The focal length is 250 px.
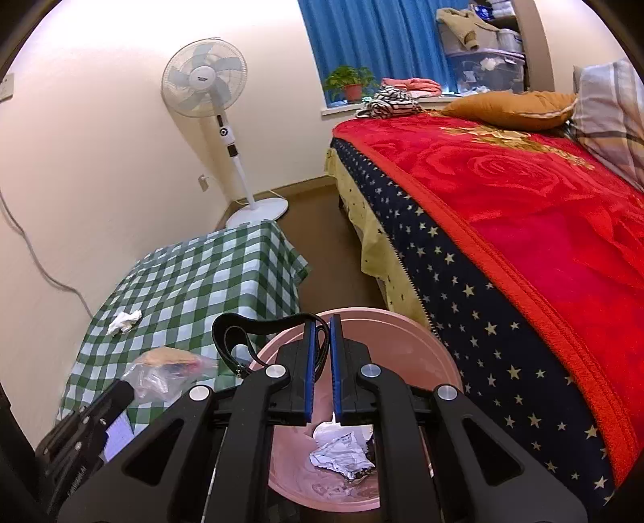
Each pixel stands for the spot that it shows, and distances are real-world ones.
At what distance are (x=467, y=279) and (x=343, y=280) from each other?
0.731 meters

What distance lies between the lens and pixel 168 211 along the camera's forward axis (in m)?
0.872

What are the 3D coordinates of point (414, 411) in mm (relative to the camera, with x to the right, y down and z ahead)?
(27, 42, 58)

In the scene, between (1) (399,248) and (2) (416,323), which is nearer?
(2) (416,323)

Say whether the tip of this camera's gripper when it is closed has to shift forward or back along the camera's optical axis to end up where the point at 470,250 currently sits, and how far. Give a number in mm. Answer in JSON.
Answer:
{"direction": "forward", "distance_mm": 54}

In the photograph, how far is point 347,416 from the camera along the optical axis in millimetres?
65

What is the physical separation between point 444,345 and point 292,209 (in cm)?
131.5

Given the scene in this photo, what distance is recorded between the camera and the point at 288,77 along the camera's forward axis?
1142 mm

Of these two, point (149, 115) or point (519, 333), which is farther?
point (149, 115)

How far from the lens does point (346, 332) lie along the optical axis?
33.3 cm

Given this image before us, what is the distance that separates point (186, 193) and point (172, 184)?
0.115m

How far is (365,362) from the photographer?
0.087 metres

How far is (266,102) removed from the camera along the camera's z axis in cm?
121.4

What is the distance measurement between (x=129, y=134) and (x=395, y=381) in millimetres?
1063

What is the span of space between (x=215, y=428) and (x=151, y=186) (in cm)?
101.3

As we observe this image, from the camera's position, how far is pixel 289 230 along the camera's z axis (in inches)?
49.90

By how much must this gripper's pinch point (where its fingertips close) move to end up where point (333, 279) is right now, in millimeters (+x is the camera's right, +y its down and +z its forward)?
(42, 19, 799)

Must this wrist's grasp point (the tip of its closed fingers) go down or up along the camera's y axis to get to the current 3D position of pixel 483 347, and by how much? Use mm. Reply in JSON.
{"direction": "down", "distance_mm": 31}

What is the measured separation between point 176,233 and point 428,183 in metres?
0.983

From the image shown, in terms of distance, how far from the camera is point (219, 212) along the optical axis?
140.3cm

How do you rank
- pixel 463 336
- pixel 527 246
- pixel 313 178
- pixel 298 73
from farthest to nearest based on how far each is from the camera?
pixel 313 178 → pixel 298 73 → pixel 463 336 → pixel 527 246

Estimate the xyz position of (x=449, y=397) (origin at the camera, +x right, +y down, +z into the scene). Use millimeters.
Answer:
(40, 42, 62)

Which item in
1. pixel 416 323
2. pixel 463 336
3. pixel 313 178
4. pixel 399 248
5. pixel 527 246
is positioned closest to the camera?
pixel 527 246

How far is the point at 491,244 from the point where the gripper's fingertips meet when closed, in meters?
0.156

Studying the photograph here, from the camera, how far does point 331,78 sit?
1338 millimetres

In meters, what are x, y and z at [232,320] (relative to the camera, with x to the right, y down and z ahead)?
(-0.047, 0.029, 0.122)

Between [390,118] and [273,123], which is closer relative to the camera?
[390,118]
